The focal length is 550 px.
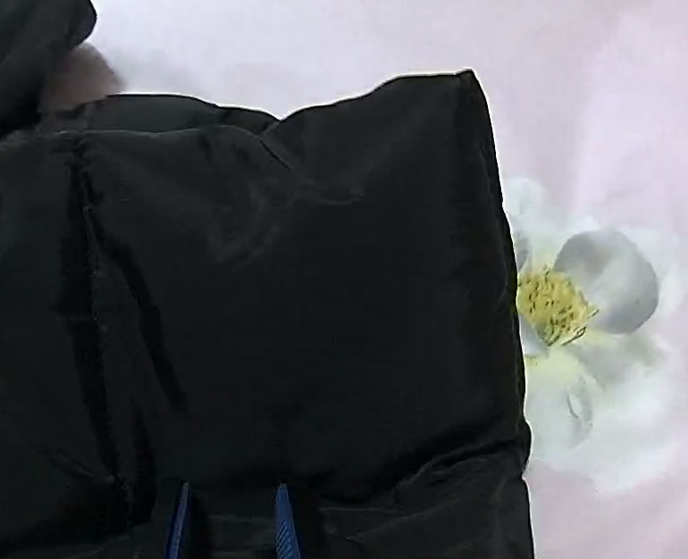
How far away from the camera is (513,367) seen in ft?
0.407

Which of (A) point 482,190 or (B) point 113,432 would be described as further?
(A) point 482,190

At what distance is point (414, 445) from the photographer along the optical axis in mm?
117

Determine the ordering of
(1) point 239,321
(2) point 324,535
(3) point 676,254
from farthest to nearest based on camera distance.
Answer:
(3) point 676,254 → (1) point 239,321 → (2) point 324,535

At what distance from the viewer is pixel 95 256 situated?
0.372ft

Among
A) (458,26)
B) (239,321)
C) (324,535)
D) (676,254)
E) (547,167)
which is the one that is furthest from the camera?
(458,26)

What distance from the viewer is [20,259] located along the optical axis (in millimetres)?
107

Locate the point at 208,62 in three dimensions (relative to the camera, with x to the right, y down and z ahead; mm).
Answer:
(-65, -114, 265)

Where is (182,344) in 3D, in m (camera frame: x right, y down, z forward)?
(-0.034, 0.013, 0.112)

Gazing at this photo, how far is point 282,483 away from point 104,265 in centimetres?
6.2

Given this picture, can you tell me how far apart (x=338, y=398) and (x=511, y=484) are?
45mm

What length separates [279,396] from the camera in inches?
4.52

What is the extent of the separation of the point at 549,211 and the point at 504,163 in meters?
0.027

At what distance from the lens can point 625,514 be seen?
0.116m

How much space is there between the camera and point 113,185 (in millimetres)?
118

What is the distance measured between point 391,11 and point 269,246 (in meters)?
0.238

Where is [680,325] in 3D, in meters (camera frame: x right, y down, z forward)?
(0.107, 0.010, 0.149)

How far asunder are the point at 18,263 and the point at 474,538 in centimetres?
11.7

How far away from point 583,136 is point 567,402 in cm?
12.7

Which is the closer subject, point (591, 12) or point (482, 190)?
point (482, 190)

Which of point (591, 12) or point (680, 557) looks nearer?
point (680, 557)

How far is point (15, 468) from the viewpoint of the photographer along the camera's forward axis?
0.315ft

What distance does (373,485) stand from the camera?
116 millimetres
